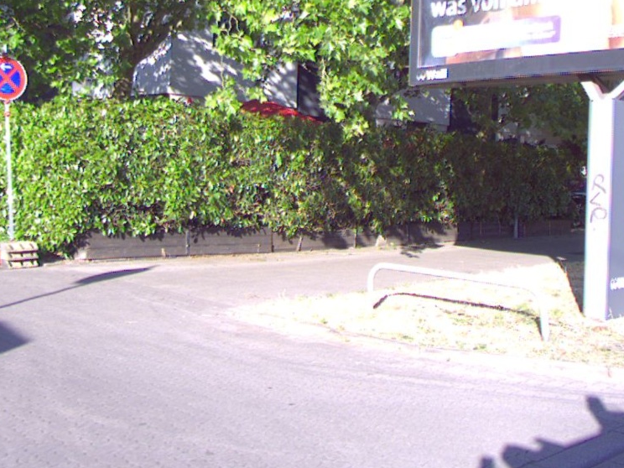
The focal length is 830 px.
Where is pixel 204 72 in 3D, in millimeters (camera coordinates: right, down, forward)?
(-2988, -4292, 22643)

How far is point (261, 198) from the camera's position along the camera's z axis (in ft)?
53.0

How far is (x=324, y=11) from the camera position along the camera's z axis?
32.4 feet

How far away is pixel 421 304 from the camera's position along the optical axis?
9015 millimetres

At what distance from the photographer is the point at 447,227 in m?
19.4

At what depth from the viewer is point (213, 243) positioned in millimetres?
13761

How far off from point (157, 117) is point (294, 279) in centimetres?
314

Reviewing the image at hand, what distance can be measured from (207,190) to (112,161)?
215cm

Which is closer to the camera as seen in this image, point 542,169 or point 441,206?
point 441,206

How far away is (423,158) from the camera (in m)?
17.7

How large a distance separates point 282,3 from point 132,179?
3559 mm

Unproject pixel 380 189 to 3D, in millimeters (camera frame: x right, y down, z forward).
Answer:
(1294, -835, 16424)

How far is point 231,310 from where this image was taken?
8560mm

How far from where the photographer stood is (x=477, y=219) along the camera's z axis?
20.6 metres

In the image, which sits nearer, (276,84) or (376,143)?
(376,143)

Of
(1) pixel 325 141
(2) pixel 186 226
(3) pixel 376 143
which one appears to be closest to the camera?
(2) pixel 186 226

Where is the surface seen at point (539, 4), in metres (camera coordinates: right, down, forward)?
(2.50, -2.45, 9.49)

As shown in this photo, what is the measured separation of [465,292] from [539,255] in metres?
6.66

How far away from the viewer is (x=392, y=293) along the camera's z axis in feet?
32.0

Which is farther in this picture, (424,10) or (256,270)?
(256,270)

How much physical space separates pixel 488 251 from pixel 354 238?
8.50 ft

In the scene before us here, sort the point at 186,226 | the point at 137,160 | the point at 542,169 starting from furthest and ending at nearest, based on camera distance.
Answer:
the point at 542,169, the point at 186,226, the point at 137,160

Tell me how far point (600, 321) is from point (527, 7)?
11.3ft
